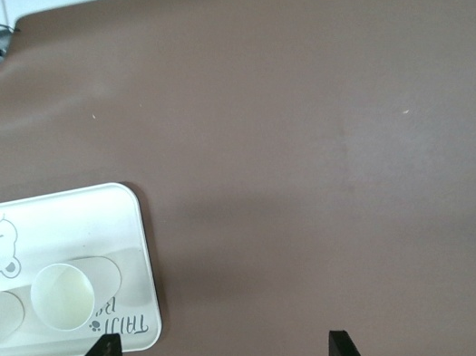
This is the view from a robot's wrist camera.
How far do I need to slide sideways to line up with the cup? 21.0 centimeters left
How far does the hand have to reach forward to get level with the tray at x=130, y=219? 28.8 centimeters
How far sideways must you move the gripper to be aligned with the tray? 13.8 centimeters left
What's the approach distance from the fingertips to the cup? 24.7 centimeters
